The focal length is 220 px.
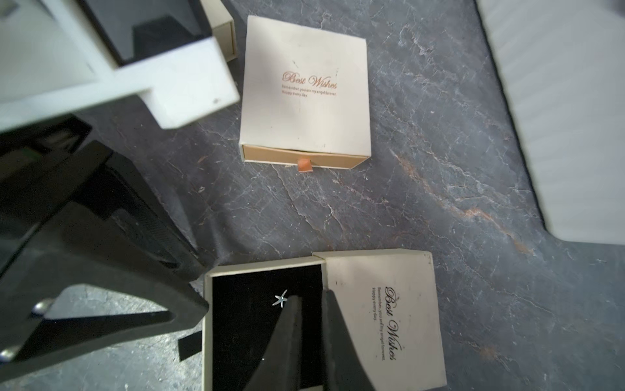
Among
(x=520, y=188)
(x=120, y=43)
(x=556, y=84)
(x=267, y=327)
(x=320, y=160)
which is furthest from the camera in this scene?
(x=520, y=188)

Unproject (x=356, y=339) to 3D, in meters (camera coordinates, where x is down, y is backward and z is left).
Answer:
(0.085, -0.134, -0.030)

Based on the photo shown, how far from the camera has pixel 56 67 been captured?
0.063m

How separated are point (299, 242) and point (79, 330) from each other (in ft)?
0.396

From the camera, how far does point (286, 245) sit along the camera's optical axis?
0.168m

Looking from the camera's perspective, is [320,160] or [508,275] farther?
[508,275]

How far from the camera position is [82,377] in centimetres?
12.9

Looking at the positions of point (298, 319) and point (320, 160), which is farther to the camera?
point (320, 160)

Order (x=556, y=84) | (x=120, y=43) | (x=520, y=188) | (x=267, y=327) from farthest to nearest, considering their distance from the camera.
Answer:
(x=520, y=188), (x=556, y=84), (x=267, y=327), (x=120, y=43)

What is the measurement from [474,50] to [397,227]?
223 mm

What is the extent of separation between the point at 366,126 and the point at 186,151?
0.135 metres

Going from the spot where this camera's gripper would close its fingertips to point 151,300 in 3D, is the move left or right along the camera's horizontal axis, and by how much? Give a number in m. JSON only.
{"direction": "left", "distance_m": 0.069}

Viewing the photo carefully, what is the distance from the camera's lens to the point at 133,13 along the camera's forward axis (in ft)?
0.209

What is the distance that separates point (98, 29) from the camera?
62 mm

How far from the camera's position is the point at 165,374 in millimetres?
138

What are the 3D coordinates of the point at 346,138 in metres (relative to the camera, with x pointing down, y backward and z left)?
(-0.034, -0.156, -0.028)

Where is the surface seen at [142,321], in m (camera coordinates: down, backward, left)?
(0.058, -0.103, 0.078)

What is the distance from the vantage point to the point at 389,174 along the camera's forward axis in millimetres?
199

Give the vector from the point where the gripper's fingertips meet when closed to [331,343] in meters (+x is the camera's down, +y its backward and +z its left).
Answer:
(-0.004, 0.024, -0.007)

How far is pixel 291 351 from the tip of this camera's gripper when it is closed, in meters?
0.028

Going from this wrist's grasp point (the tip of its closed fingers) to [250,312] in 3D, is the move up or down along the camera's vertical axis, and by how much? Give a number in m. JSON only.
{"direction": "down", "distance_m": 0.021}

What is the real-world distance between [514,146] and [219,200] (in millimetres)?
306

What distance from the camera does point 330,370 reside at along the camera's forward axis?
6.7 cm

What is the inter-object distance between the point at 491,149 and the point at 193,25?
28.3 centimetres

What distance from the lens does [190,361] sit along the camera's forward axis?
0.467ft

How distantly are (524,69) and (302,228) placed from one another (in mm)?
269

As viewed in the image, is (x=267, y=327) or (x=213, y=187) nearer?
(x=267, y=327)
